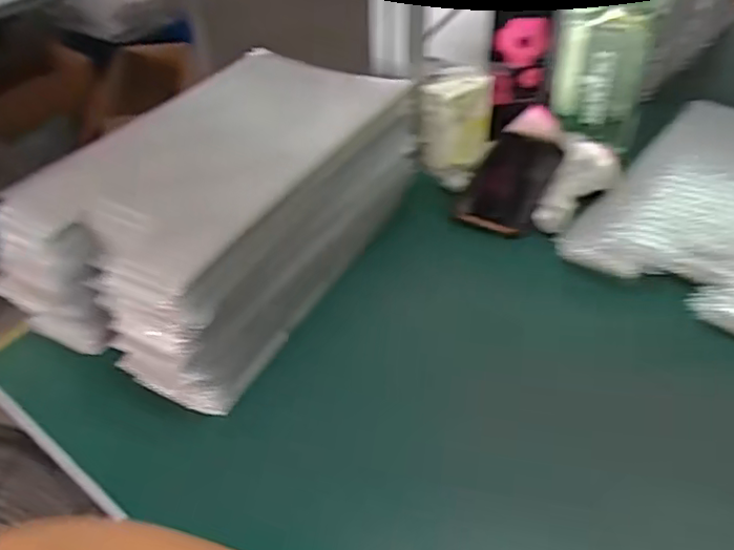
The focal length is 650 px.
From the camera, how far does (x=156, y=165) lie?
55.8 centimetres

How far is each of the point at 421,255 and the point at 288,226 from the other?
0.572ft

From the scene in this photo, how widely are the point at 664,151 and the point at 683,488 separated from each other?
1.172 ft

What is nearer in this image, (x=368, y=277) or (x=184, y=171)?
(x=184, y=171)

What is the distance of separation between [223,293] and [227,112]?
0.776 ft

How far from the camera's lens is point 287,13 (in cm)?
210.1

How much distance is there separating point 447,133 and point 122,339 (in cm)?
40.9

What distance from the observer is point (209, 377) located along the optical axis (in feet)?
1.614

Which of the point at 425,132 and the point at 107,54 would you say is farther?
the point at 107,54

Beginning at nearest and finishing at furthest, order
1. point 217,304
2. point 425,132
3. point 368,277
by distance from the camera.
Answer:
point 217,304
point 368,277
point 425,132

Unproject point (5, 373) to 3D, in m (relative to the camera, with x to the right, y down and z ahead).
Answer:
(-0.323, 0.088, 0.575)

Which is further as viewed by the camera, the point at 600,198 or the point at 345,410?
the point at 600,198

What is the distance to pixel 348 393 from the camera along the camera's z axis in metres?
0.565

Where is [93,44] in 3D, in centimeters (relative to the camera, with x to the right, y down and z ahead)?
(-102.5, -86.5, 242.7)

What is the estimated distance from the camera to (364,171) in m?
0.621

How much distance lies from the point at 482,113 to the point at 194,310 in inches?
16.70

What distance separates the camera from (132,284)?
46.9 centimetres

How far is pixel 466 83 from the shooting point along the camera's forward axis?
0.696 metres

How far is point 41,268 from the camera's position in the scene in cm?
51.8

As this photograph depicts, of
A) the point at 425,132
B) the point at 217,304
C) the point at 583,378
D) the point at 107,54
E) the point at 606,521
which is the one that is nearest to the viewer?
the point at 217,304

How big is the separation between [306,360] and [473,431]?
6.17 inches

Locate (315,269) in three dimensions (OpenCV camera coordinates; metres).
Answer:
(-0.047, -0.005, 0.598)

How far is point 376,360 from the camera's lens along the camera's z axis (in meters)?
0.585
